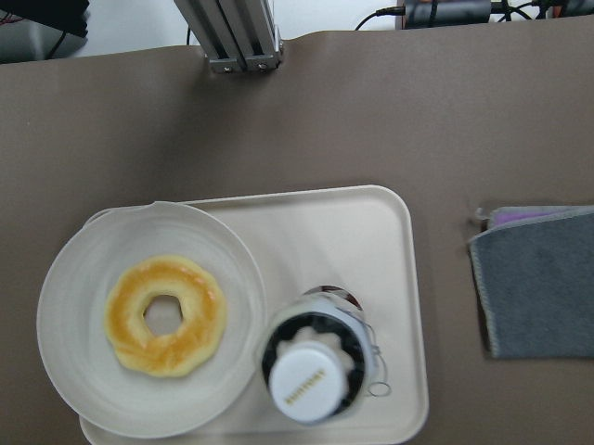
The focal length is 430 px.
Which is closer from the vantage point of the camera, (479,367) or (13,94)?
(479,367)

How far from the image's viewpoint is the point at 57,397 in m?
0.399

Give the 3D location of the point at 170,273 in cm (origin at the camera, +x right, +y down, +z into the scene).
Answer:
(-10.8, 4.5, 36.2)

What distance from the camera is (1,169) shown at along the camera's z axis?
1.409 feet

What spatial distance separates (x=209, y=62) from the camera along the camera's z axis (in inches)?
15.61

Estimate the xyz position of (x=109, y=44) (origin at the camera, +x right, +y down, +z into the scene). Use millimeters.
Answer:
(-236, -221, 537)

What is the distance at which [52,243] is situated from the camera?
16.35 inches

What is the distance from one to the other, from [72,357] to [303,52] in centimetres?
34.9

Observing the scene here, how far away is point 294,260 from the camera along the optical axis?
0.387 metres

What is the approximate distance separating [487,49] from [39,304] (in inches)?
18.10

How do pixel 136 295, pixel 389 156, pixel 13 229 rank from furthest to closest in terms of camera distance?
pixel 13 229, pixel 389 156, pixel 136 295

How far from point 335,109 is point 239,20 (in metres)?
0.116

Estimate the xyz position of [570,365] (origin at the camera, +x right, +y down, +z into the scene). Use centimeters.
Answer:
(22.7, 12.1, 35.7)

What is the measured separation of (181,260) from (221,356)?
0.093m

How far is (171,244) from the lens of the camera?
0.393 metres

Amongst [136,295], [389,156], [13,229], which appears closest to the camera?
[136,295]

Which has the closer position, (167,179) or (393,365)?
(393,365)

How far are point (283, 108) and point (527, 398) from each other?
331 millimetres

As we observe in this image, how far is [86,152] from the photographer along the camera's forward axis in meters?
0.422

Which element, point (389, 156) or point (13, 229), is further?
point (13, 229)

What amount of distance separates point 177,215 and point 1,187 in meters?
0.196

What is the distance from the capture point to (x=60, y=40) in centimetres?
53.4

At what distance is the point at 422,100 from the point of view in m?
0.394
